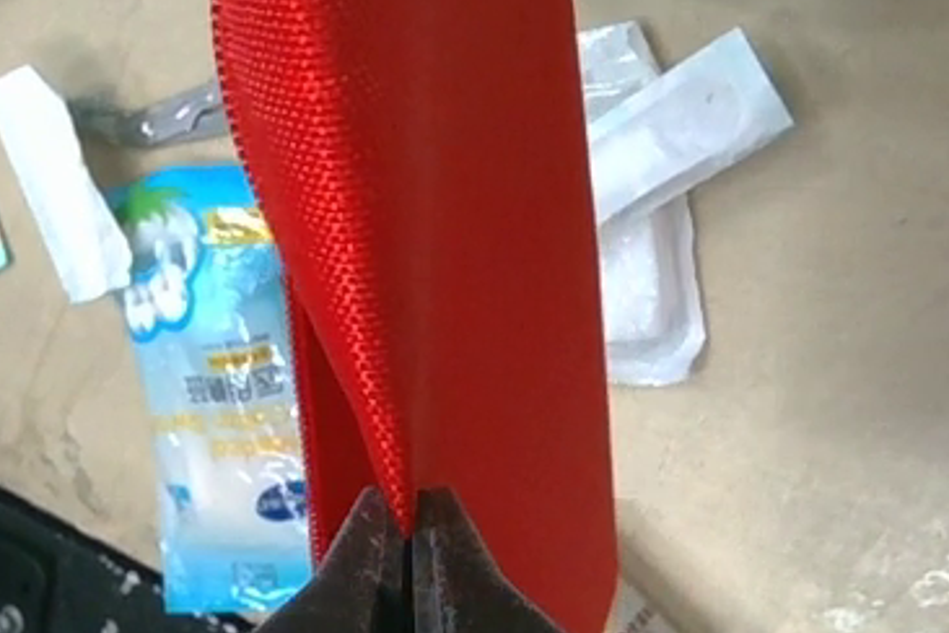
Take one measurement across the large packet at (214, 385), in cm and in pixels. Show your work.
Physical span ≈ 17.4 cm
Opposite edges: (185, 170), (245, 610)
Apparent span = √((245 − 185)² + (610 − 170)²) = 444 px
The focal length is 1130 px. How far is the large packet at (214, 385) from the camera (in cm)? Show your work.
Depth = focal length × physical span ÷ apparent span = 1130 × 17.4 ÷ 444 = 44.3 cm
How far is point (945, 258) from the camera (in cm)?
31.7
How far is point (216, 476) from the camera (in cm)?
43.5
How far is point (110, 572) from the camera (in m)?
0.485
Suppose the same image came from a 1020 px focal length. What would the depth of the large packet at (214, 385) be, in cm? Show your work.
Depth = focal length × physical span ÷ apparent span = 1020 × 17.4 ÷ 444 = 40.0 cm
